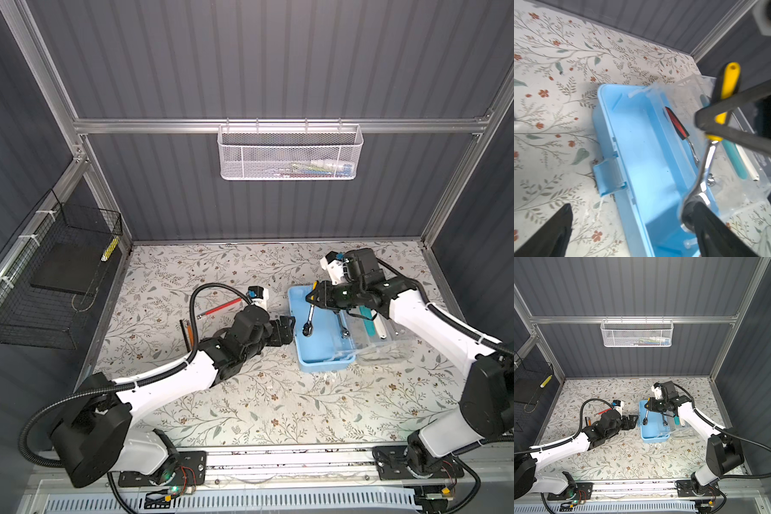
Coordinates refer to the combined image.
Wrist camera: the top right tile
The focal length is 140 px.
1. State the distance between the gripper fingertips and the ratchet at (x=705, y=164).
~8.3 centimeters
